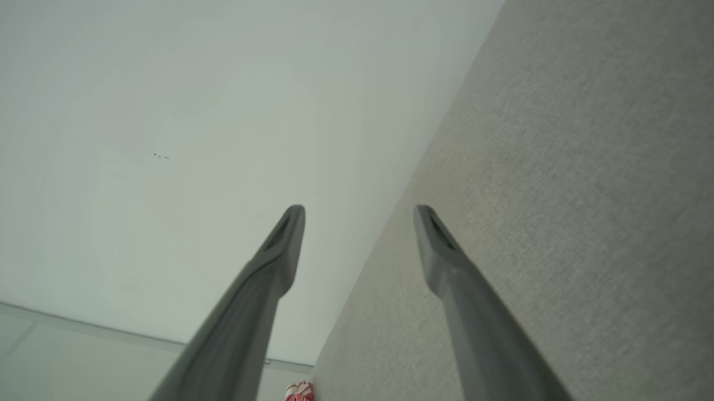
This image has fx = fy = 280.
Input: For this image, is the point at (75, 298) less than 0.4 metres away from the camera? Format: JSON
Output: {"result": false}
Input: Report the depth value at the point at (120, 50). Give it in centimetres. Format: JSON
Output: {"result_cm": 50.1}
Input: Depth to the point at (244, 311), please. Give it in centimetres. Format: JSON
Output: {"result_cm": 6.8}
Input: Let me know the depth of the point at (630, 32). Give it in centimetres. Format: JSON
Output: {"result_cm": 15.9}
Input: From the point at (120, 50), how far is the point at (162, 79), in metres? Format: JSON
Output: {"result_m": 0.088}
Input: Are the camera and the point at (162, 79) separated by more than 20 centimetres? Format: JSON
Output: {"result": true}
